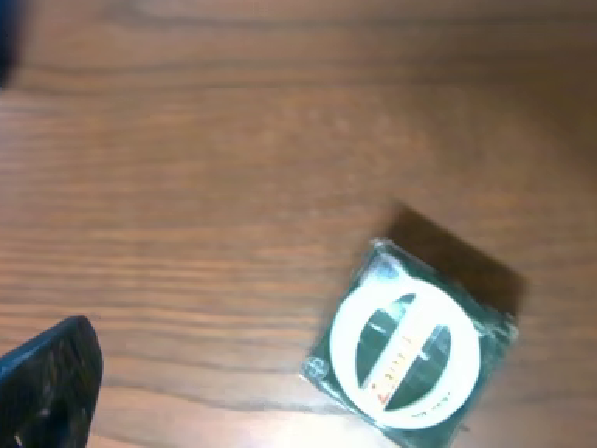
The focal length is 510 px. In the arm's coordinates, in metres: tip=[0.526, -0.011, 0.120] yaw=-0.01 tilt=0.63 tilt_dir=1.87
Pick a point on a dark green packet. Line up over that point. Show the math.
Dark green packet: at (419, 377)
Going straight down, the gripper lands at: (402, 302)
Offset right in the picture ≈ 0.006 m
Offset up in the picture ≈ -0.028 m
Picture right, in the arm's axes = (cos(yaw), sin(yaw)) = (cos(-0.01), sin(-0.01)) = (1.000, -0.010)
Picture up, in the arm's axes = (-sin(yaw), cos(yaw)) = (0.010, 1.000)
Move = offset right × picture right + offset up × picture up = 0.006 × (1.000, -0.010) + (-0.028) × (0.010, 1.000) = (0.006, -0.028) m
Target = tip + move = (0.526, -0.011) + (0.006, -0.028) = (0.532, -0.039) m
Length of the move = √(0.006² + (-0.028)²) = 0.029 m
Lined up before the move (within 0.02 m)? 0.029 ≥ 0.02, so no
